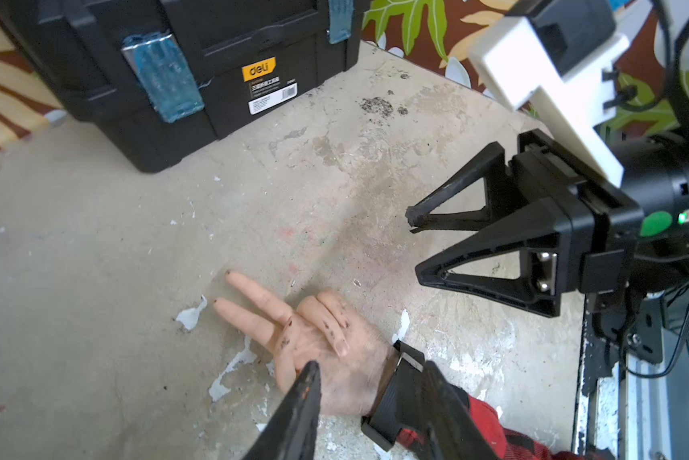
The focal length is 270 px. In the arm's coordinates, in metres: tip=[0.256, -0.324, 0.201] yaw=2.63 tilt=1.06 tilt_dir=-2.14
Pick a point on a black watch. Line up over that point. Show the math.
Black watch: at (380, 426)
Going straight down, the gripper lands at: (354, 398)
Error right in the picture ≈ 0.020 m
Error up in the picture ≈ -0.017 m
Picture right, in the arm's axes = (cos(yaw), sin(yaw)) = (cos(2.63), sin(2.63)) = (-0.872, 0.490)
Picture up, in the arm's axes = (-sin(yaw), cos(yaw)) = (-0.490, -0.872)
Move = error right × picture right + error up × picture up = 0.020 × (-0.872, 0.490) + (-0.017) × (-0.490, -0.872) = (-0.009, 0.025) m
New position = tip + move = (0.256, -0.324) + (-0.009, 0.025) = (0.247, -0.299) m
Length of the move = √((-0.009)² + 0.025²) = 0.027 m
Already lined up (within 0.02 m)? 0.027 ≥ 0.02, so no
